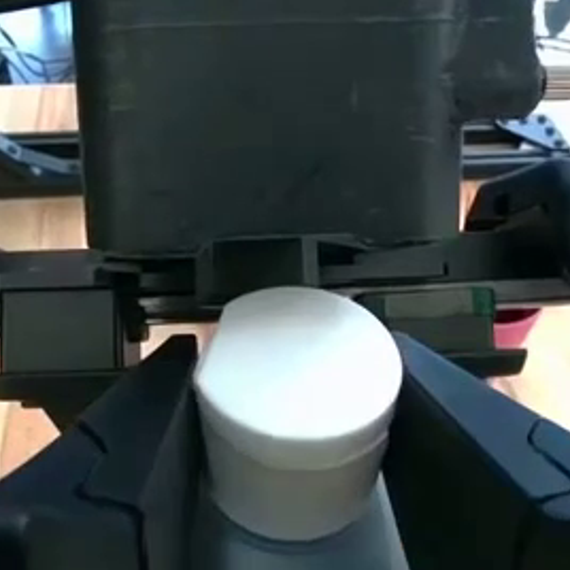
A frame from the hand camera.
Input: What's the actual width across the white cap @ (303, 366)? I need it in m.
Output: 0.023 meters
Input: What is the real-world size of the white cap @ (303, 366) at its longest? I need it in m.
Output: 0.033 meters
